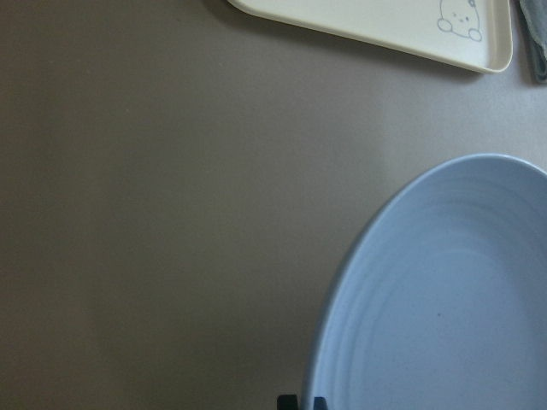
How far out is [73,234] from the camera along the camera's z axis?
8.24 inches

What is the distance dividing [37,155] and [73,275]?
6.5 cm

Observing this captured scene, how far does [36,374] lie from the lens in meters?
0.20

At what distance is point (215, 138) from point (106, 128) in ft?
0.21

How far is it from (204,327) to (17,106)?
0.16 meters

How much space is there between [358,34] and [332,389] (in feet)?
0.82

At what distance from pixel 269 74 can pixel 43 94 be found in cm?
13.7

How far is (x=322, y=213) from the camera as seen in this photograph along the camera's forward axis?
10.97 inches

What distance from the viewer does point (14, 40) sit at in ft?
0.68

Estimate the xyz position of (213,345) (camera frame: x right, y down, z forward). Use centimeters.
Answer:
(-3.6, 8.2, 23.6)

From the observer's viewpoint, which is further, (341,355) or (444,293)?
(444,293)

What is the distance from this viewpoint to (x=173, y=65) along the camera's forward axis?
242 millimetres

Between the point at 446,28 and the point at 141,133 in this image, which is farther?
the point at 446,28

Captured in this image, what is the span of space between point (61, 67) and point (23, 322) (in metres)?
0.14

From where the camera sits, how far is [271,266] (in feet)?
0.84

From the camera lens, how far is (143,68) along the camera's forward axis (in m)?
0.23

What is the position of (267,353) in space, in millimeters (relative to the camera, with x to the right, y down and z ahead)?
(-4, 92, 250)

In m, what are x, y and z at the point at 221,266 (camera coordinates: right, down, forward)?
(-0.032, 0.036, 0.243)

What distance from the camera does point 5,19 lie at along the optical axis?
20.5 centimetres

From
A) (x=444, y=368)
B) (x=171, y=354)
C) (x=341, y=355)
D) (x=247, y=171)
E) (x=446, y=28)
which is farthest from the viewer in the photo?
(x=446, y=28)

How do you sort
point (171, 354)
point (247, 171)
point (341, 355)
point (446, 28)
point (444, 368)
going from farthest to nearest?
point (446, 28), point (247, 171), point (171, 354), point (444, 368), point (341, 355)

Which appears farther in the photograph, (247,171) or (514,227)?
(247,171)

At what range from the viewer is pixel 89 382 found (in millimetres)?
206
